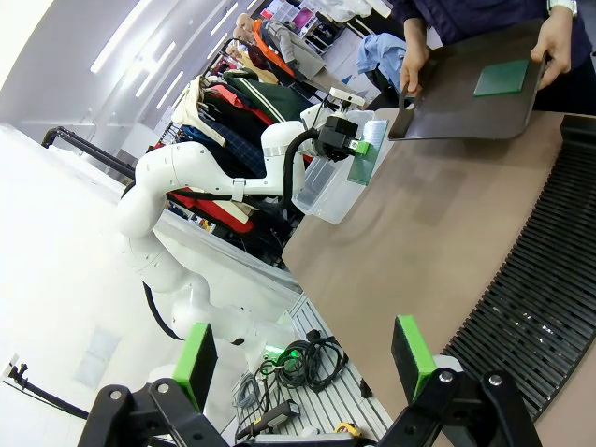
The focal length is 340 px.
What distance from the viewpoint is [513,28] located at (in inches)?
18.46

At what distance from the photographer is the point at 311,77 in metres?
3.154

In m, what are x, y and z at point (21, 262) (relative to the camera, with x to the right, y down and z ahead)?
(-1.735, 0.233, 1.600)

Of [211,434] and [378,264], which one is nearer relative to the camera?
[211,434]

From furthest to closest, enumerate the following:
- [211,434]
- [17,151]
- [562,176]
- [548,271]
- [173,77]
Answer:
[173,77] > [17,151] > [562,176] > [548,271] > [211,434]

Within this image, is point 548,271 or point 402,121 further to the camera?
point 402,121

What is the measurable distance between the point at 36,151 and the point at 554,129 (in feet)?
7.652

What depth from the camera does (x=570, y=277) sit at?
314 mm

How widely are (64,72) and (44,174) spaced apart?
115.9 centimetres

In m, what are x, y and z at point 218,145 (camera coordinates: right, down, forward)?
(-0.479, -0.472, 1.962)

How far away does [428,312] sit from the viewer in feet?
1.690

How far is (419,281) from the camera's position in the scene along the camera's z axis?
56.8 centimetres

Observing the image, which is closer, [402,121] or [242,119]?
[402,121]

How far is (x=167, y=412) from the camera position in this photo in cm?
9.4

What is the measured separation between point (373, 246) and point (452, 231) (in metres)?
0.209

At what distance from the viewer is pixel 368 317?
24.95 inches

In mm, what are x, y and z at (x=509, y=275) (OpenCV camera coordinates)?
(292, 70, 399)

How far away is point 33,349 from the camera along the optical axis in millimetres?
1729

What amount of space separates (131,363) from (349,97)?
216.9 centimetres

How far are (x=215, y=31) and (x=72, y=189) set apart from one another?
647.1 centimetres

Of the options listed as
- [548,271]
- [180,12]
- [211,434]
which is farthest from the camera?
[180,12]

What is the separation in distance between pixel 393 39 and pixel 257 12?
25.678 ft

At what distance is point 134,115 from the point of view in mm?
5348
